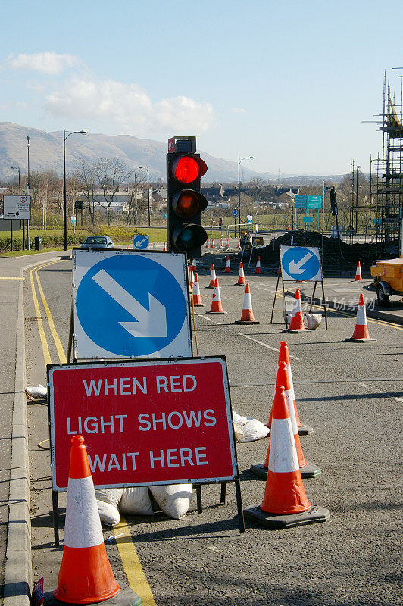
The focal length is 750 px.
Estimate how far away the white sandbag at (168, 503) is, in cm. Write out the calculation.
Endpoints: (149, 490), (192, 491)
Physical span ≈ 31.5 cm
Span in pixels = √((192 - 149)² + (491 - 490)²) = 43 px
Depth = focal length × physical span / span in pixels = 750 × 31.5 / 43 = 549.4 cm
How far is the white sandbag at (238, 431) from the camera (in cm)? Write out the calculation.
Endpoints: (236, 423), (238, 442)
Physical span ≈ 18.0 cm
Span in pixels = √((238 - 236)² + (442 - 423)²) = 19 px
Depth = focal length × physical span / span in pixels = 750 × 18.0 / 19 = 710.5 cm
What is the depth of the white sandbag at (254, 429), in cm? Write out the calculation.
Endpoints: (242, 430), (269, 430)
Physical span ≈ 27.8 cm
Span in pixels = 269 - 242 = 27 px
Depth = focal length × physical span / span in pixels = 750 × 27.8 / 27 = 772.2 cm
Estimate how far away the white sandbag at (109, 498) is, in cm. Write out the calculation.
Endpoints: (95, 493), (122, 493)
Physical span ≈ 19.7 cm
Span in pixels = 122 - 95 = 27 px
Depth = focal length × physical span / span in pixels = 750 × 19.7 / 27 = 547.2 cm
